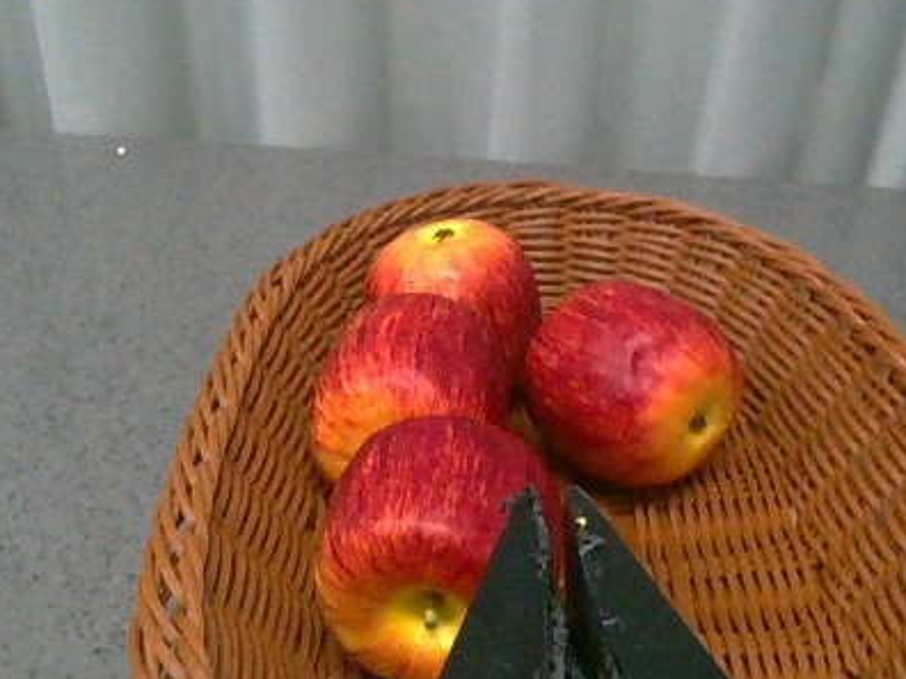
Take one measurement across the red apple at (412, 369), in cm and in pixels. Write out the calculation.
Physical size ≈ 6.6 cm
Endpoints: (312, 405), (500, 339)
Size in the image = √((500 − 312)² + (405 − 339)²) = 199 px
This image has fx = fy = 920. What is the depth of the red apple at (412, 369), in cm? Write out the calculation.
Depth = focal length × physical size ÷ size in the image = 920 × 6.6 ÷ 199 = 30.5 cm
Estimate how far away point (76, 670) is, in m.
0.27
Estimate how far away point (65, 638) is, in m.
0.28
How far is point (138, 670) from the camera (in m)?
0.19
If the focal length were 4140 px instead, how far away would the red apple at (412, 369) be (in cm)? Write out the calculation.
Depth = focal length × physical size ÷ size in the image = 4140 × 6.6 ÷ 199 = 137.3 cm
